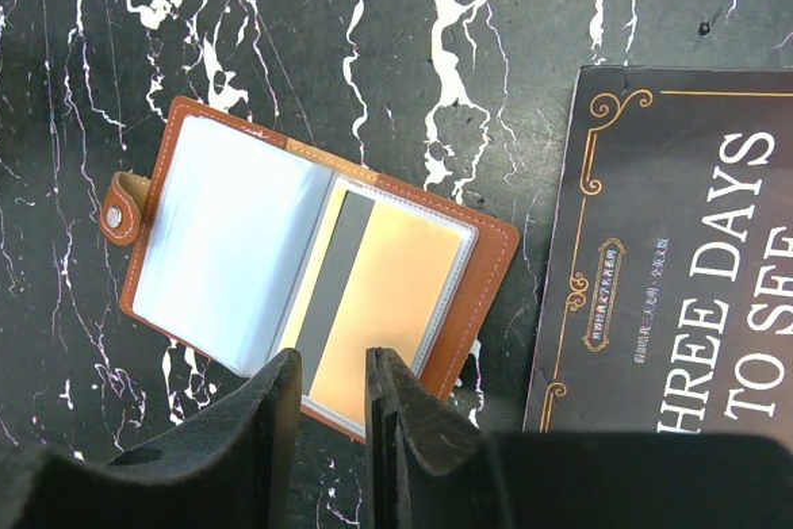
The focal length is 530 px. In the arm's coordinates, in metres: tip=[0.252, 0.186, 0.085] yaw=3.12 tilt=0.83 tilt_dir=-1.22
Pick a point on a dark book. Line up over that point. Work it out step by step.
Dark book: at (665, 336)
Going straight down, the gripper lands at: (392, 323)
Gap right in the picture ≈ 0.094 m
Gap up in the picture ≈ 0.000 m
Picture right, in the arm's axes = (cos(yaw), sin(yaw)) = (cos(3.12), sin(3.12)) = (-1.000, 0.022)
Picture up, in the arm's axes = (-sin(yaw), cos(yaw)) = (-0.022, -1.000)
Move = gap right × picture right + gap up × picture up = 0.094 × (-1.000, 0.022) + 0.000 × (-0.022, -1.000) = (-0.094, 0.002) m
Target = tip + move = (0.252, 0.186) + (-0.094, 0.002) = (0.158, 0.188) m
Length of the move = √((-0.094)² + 0.002²) = 0.094 m
Lined up before the move (within 0.02 m)? 0.094 ≥ 0.02, so no
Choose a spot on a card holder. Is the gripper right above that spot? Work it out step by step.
Card holder: at (244, 210)
Going straight down, the gripper lands at: (392, 323)
Gap right in the picture ≈ -0.062 m
Gap up in the picture ≈ 0.043 m
Picture right, in the arm's axes = (cos(yaw), sin(yaw)) = (cos(3.12), sin(3.12)) = (-1.000, 0.022)
Picture up, in the arm's axes = (-sin(yaw), cos(yaw)) = (-0.022, -1.000)
Move = gap right × picture right + gap up × picture up = -0.062 × (-1.000, 0.022) + 0.043 × (-0.022, -1.000) = (0.061, -0.044) m
Target = tip + move = (0.252, 0.186) + (0.061, -0.044) = (0.313, 0.142) m
Length of the move = √(0.061² + (-0.044)²) = 0.075 m
Lined up (within 0.02 m)? 0.075 ≥ 0.02, so no
